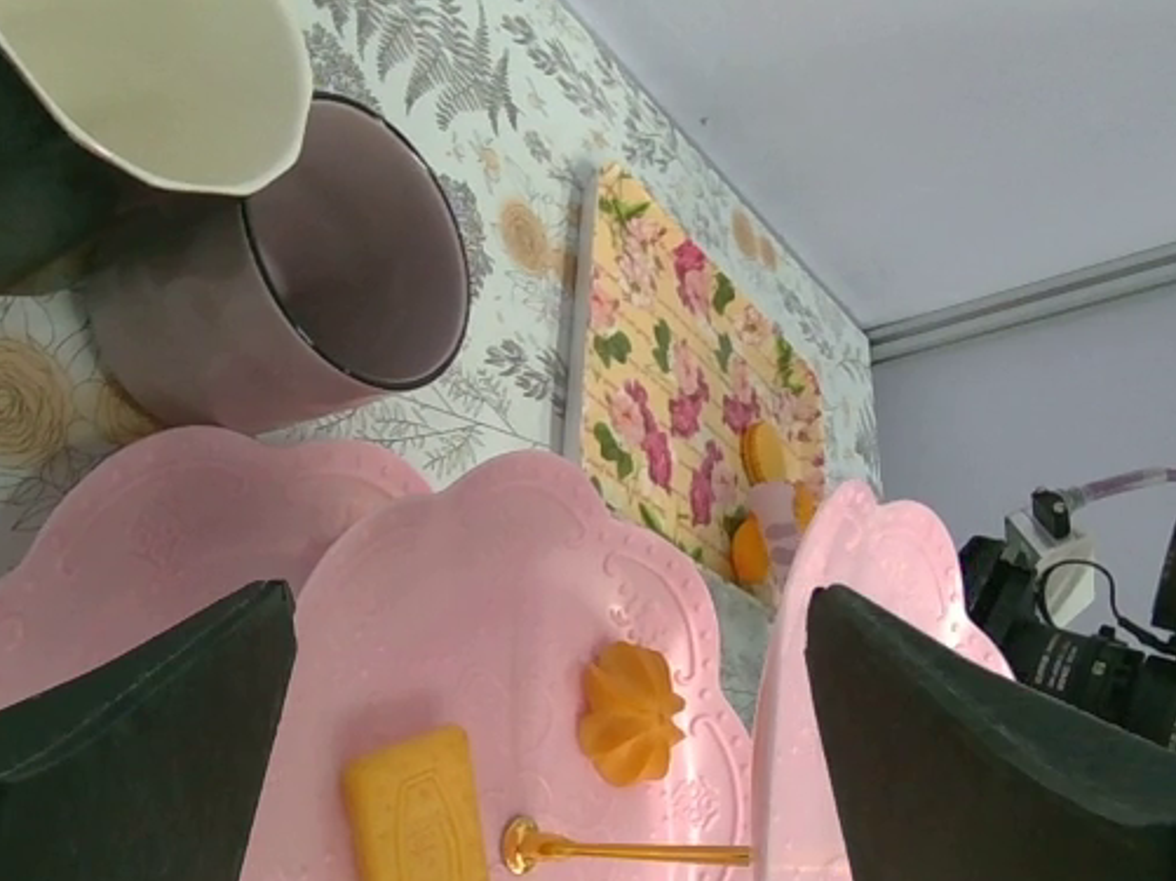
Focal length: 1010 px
Input: Which way should I slide the picture under the crop box to centre the yellow biscuit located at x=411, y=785, left or right?
Output: right
Input: Should the camera pan right to bring the yellow biscuit to the centre of the shot?
Output: no
